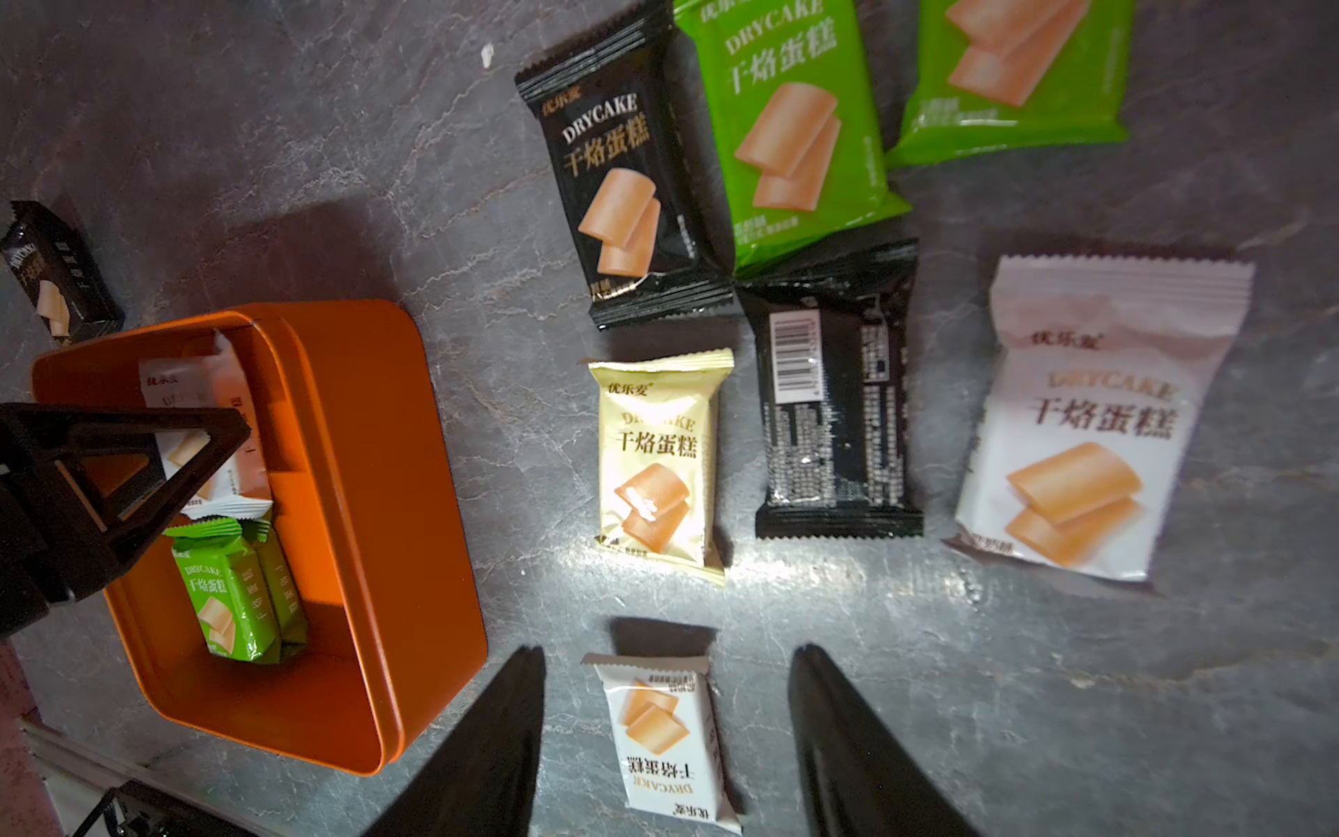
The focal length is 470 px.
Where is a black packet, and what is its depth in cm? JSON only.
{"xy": [825, 312], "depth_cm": 14.3}
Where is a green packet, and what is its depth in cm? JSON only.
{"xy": [778, 54], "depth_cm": 13.2}
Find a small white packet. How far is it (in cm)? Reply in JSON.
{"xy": [667, 745], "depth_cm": 19.8}
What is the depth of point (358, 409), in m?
0.18
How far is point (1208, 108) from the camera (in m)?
0.12
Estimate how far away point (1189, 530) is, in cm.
13.5
